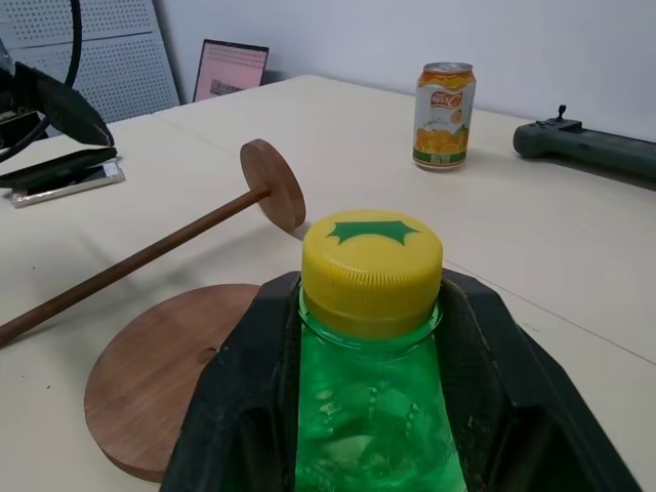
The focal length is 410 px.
Input: Find the difference in distance from the camera, the surface at [651, 358] versus the yellow cap at [371, 269]. In cm, please. Reply in plain English.
Output: The surface at [651, 358] is farther by 18.1cm.
Input: Depth ordering question: the surface at [405, 248] in front of the surface at [214, 313] relative to the camera?
Output: yes
Input: I'm checking: the surface at [265, 212] further than 90cm from the camera?
Output: no
Input: Which of the two, the surface at [292, 286] or the surface at [563, 341], is further from the camera? Reply in plain English.
Output: The surface at [563, 341].
Input: How far is the surface at [98, 328] from where the picture was taken? In cm, please. Reply in plain English.
Output: About 29.1cm from the camera.
